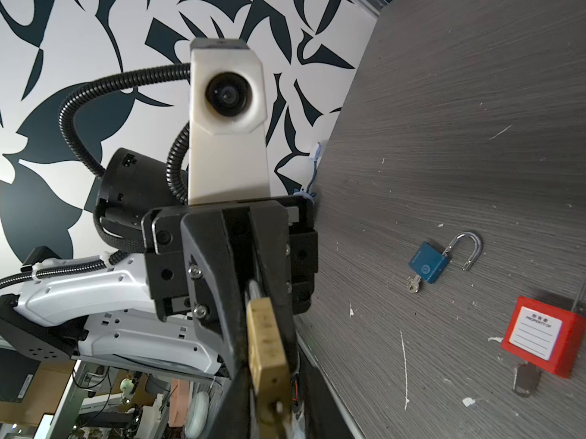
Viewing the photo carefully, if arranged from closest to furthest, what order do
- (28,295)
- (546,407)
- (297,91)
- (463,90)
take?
1. (546,407)
2. (28,295)
3. (463,90)
4. (297,91)

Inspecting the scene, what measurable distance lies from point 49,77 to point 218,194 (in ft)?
2.161

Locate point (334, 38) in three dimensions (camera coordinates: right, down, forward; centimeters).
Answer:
(10.7, -44.7, 76.7)

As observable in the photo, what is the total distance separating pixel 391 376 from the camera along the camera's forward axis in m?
0.358

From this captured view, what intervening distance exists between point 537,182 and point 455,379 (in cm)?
19.8

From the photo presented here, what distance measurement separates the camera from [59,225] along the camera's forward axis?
2.027 ft

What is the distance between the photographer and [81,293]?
30.4cm

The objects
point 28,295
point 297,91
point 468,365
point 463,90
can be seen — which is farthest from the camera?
point 297,91

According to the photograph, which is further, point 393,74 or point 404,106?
point 393,74

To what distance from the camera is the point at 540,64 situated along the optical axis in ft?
1.093

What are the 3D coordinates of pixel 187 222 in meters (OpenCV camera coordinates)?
(-0.051, 0.001, 0.137)

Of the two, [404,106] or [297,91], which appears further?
[297,91]

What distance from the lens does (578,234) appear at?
0.837ft

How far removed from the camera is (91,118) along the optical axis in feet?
1.977

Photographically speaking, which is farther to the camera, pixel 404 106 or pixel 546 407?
pixel 404 106

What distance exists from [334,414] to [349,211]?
1.620 feet

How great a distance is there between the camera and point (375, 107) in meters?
0.598

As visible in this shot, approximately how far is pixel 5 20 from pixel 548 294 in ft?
2.996

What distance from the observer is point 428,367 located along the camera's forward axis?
1.058 feet

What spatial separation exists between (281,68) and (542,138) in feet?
1.924

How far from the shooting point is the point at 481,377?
27.8 cm

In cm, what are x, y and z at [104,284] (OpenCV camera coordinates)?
(-20.0, 6.4, 29.8)

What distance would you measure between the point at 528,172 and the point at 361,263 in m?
0.239
